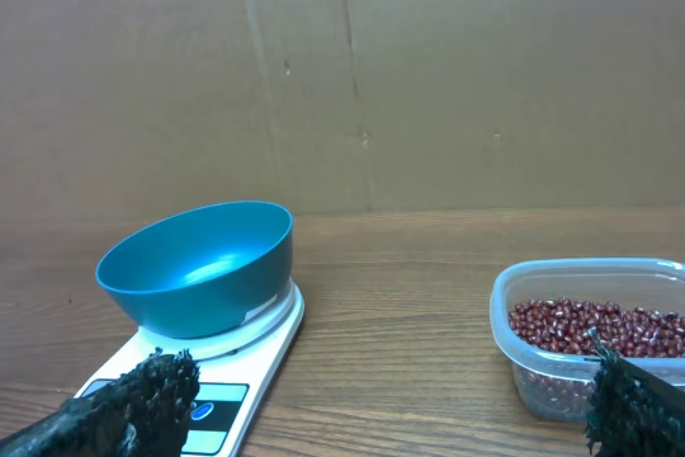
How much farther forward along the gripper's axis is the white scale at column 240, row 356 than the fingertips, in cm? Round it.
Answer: 19 cm.
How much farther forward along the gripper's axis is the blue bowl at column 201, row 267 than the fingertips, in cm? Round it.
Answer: 31 cm.
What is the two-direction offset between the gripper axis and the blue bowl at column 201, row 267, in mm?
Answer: 212 mm to the left / 149 mm down.
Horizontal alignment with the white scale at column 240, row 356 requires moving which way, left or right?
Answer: Left.
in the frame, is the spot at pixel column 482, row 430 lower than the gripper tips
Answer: Yes.
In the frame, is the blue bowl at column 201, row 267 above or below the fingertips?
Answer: Above.
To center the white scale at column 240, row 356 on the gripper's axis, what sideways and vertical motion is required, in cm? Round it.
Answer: 13 cm to the left / 17 cm down.
